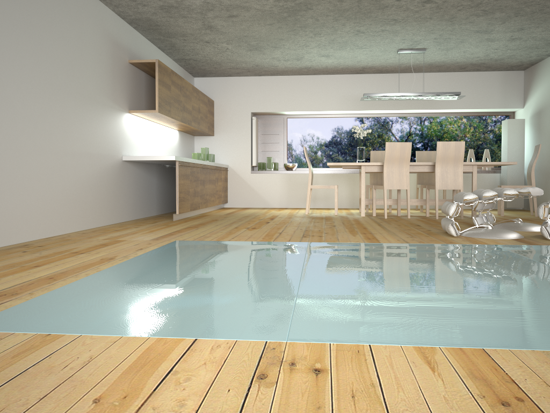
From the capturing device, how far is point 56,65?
4319mm

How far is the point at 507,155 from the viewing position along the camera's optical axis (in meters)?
8.06

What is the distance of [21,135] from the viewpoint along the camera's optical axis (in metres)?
3.82

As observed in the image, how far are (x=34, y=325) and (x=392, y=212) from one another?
6501 mm

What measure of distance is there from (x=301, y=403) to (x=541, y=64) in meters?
8.32

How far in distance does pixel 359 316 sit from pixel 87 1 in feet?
15.0

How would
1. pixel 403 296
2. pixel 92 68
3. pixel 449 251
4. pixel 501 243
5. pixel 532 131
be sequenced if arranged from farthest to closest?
pixel 532 131
pixel 92 68
pixel 501 243
pixel 449 251
pixel 403 296

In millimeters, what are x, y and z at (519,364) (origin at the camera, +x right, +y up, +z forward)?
(661, -467, 1288)

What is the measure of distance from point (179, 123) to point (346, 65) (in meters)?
3.04

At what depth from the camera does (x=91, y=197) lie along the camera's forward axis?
498 cm

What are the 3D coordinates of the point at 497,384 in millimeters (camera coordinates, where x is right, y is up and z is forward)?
(544, -469, 1165)

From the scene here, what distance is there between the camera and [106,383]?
1.17m

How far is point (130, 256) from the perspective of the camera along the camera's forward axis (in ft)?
10.3

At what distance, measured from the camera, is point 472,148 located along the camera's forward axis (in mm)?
8935

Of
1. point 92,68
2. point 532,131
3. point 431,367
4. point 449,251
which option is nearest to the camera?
point 431,367

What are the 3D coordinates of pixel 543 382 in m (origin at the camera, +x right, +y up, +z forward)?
(0.66, -0.47, 1.18)

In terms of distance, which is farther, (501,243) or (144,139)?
(144,139)

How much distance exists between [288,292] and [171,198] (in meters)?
5.81

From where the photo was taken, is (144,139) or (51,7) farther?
(144,139)

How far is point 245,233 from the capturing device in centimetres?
456

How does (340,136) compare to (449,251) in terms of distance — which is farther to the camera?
(340,136)

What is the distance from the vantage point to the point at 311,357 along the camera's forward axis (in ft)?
4.39

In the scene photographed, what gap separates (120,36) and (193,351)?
16.9 feet
